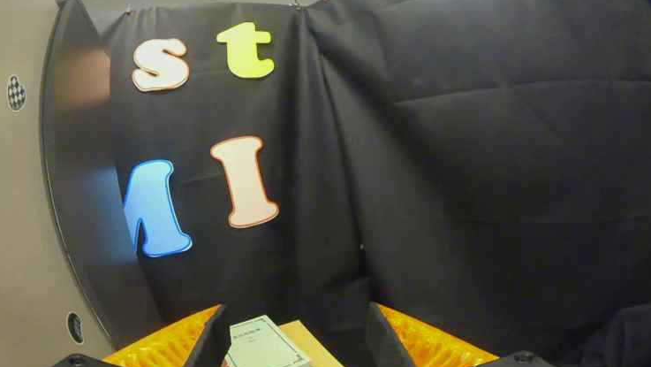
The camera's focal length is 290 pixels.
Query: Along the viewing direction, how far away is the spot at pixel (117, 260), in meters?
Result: Roughly 0.392 m.
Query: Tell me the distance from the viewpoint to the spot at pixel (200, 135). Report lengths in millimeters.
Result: Roughly 795 mm from the viewpoint.
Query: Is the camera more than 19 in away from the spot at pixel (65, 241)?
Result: No
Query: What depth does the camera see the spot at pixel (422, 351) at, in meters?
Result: I'd say 0.092 m.
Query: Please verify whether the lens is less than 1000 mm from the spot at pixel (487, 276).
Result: Yes
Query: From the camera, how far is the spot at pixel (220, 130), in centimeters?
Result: Estimated at 83.0 cm.
